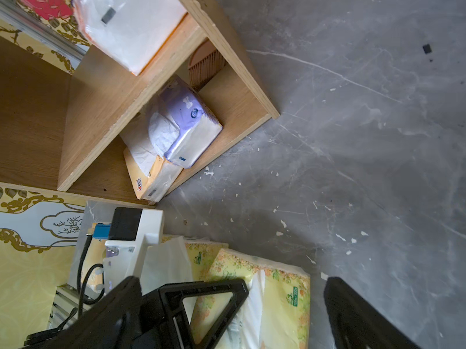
Input: Report the horizontal and vertical correction that brings the gripper in line with the shelf board @ <109, 93>.
Output: 161 mm to the left; 62 mm up.
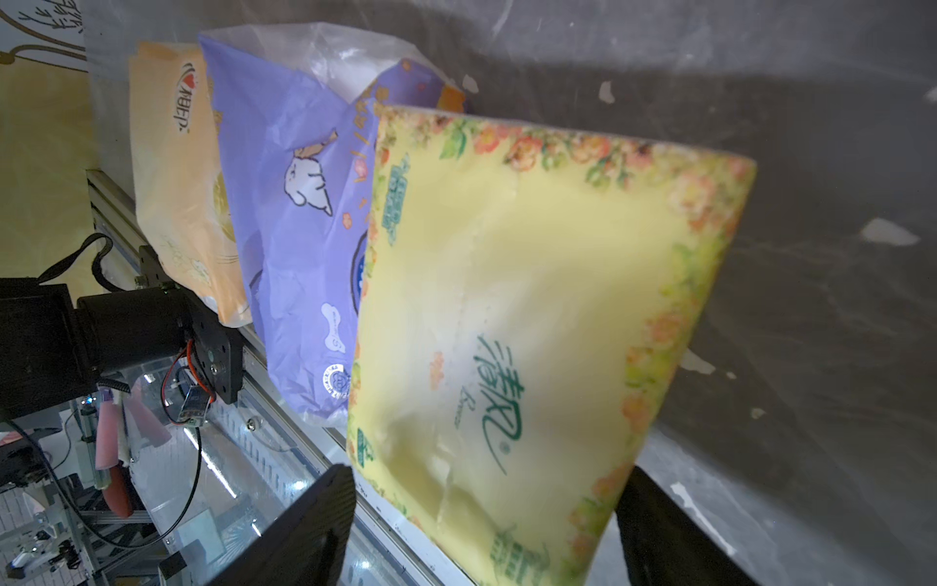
Input: Report the horizontal and vertical correction that brings the gripper in line with the lavender plastic-wrapped tissue pack @ <297, 80>.
Output: 64 mm to the left; 99 mm up.
